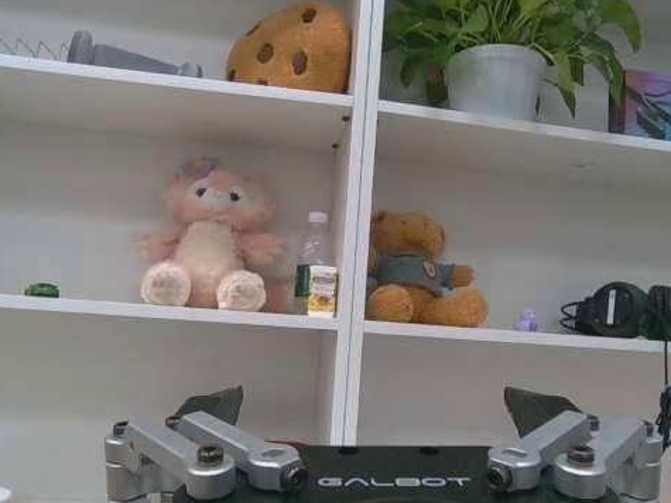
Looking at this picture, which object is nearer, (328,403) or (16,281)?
(328,403)

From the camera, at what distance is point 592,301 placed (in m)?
0.970

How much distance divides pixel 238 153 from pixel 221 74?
0.532 feet

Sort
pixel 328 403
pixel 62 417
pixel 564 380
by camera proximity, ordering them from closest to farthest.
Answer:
pixel 328 403 → pixel 62 417 → pixel 564 380

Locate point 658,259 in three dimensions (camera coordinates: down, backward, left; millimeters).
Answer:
(17, -1165, -694)

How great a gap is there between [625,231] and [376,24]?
2.273 feet

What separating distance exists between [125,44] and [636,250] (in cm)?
111.9

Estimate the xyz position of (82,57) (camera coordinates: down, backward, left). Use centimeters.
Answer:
(-29.8, -86.3, 38.7)

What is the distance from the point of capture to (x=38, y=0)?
106.6 cm

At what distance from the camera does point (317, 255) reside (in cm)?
93.1

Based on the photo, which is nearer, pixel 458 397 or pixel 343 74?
pixel 343 74

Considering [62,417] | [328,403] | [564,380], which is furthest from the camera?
[564,380]

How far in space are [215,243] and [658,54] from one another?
1033 mm

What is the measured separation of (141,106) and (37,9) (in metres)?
0.363

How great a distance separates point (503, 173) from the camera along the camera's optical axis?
1.130m

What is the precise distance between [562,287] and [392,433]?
46.1cm

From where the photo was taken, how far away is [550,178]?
3.736 ft

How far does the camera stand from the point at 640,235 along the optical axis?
1.166m

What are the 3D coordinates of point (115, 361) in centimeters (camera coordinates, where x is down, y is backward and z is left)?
(19.9, -100.0, 39.8)

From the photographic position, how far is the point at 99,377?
99.3 centimetres

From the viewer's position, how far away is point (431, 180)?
1.120m

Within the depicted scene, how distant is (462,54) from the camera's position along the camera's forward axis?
937 mm
